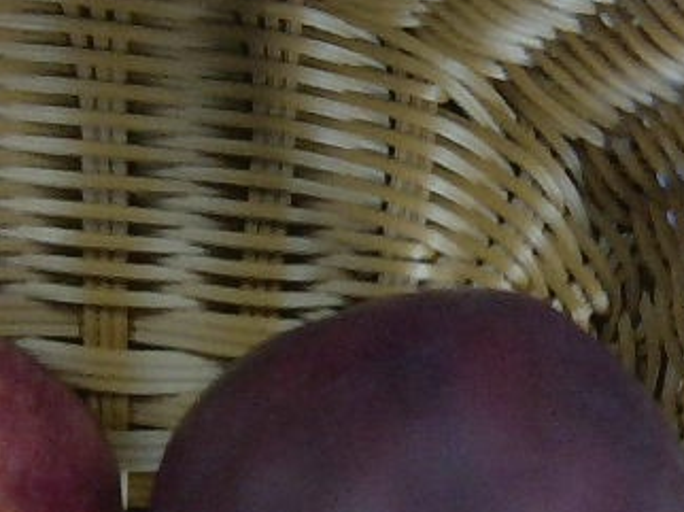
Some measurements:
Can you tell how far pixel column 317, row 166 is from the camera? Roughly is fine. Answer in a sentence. The distance from the camera to pixel column 317, row 166 is 0.20 meters.
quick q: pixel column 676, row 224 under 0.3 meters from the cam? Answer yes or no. yes
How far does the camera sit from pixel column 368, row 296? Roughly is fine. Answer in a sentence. As far as I can tell, pixel column 368, row 296 is 0.20 meters from the camera.
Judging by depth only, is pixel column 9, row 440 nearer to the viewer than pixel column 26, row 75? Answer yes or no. yes
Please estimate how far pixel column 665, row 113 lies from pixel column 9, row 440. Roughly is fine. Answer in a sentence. The vector from pixel column 665, row 113 to pixel column 9, row 440 has a length of 0.13 meters.
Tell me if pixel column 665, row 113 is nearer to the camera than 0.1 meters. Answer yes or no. no
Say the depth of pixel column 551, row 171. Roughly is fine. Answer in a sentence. Seen from the camera, pixel column 551, row 171 lies at a depth of 0.20 meters.
